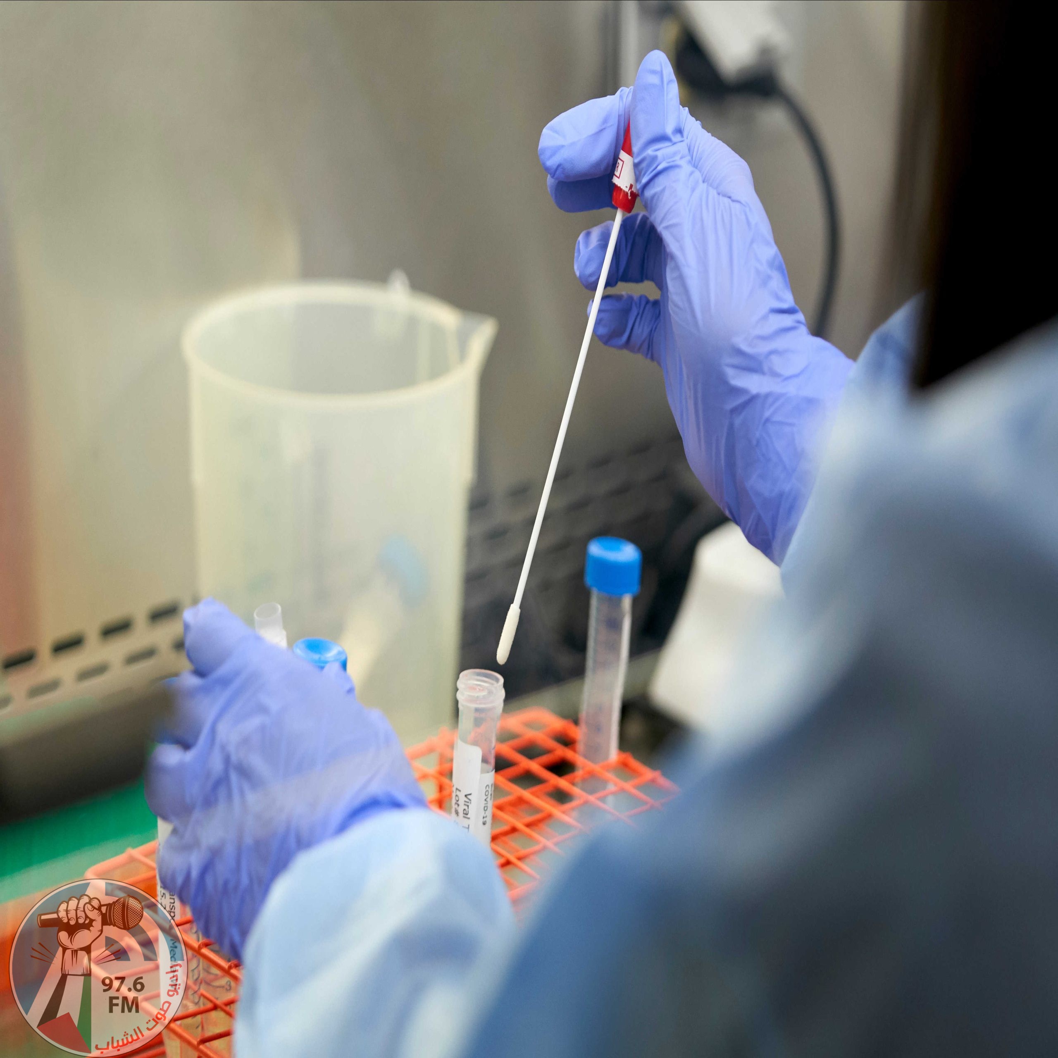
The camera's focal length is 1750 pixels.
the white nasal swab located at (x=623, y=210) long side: 17 cm
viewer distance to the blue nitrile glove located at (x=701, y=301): 53 cm
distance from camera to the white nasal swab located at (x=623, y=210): 53 cm
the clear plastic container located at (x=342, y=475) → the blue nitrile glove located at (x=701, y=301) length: 18 cm
